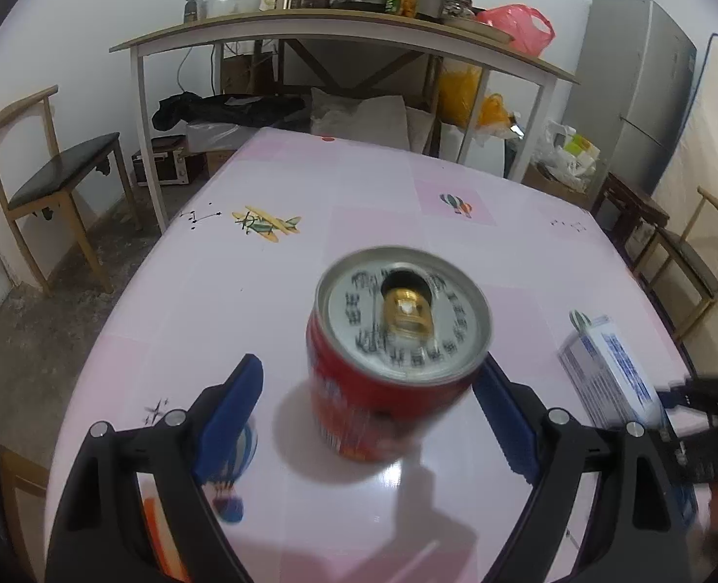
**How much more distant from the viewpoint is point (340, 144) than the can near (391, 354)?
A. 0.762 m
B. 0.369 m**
B

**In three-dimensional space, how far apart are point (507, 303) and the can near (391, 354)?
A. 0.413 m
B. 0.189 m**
B

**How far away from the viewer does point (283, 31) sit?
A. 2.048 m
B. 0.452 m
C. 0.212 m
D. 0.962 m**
B

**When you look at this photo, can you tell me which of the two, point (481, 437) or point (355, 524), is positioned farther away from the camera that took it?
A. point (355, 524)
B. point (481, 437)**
B

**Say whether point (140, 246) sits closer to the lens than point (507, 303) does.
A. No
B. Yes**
A

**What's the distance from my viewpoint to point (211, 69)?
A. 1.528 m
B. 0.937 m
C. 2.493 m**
B

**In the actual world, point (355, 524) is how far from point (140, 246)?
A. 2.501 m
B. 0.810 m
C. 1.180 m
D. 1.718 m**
C

